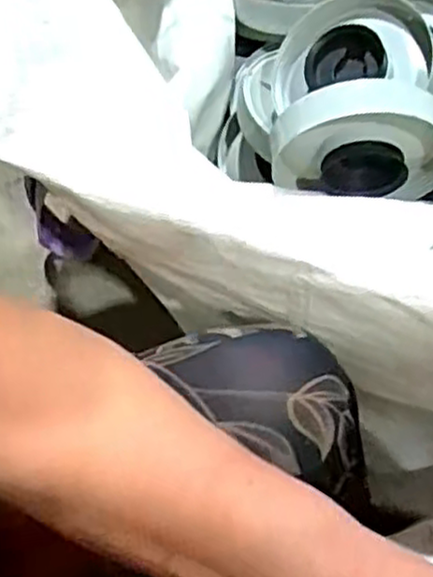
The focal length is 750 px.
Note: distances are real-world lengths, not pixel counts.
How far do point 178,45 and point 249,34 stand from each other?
120mm

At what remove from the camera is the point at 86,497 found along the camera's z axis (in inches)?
11.52

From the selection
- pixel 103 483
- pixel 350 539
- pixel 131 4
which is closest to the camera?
pixel 350 539

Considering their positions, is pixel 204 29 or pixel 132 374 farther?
pixel 204 29

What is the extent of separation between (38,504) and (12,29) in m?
0.291

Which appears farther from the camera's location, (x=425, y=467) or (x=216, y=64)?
(x=216, y=64)

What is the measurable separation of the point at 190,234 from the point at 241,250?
1.12 inches

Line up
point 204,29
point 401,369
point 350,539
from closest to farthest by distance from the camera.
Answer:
1. point 350,539
2. point 401,369
3. point 204,29

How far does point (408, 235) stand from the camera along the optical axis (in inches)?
23.65

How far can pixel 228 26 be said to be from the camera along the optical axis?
78.6cm

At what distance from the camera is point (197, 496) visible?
275 mm

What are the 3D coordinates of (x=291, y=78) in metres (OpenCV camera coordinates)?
(0.073, -0.207, 0.718)

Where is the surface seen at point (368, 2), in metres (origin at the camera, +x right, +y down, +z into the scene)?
(0.145, -0.273, 0.686)

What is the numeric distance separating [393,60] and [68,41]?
31.6 cm

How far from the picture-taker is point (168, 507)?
277 mm

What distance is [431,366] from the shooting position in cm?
40.6

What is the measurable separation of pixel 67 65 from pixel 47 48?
0.016 metres

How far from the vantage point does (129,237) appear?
17.29 inches

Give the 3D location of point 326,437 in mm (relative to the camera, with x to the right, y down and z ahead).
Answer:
(54, 72, 368)

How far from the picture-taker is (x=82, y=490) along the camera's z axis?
0.955 ft

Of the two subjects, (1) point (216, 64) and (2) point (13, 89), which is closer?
(2) point (13, 89)

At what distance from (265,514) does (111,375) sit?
0.085m

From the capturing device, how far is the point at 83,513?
0.297 m
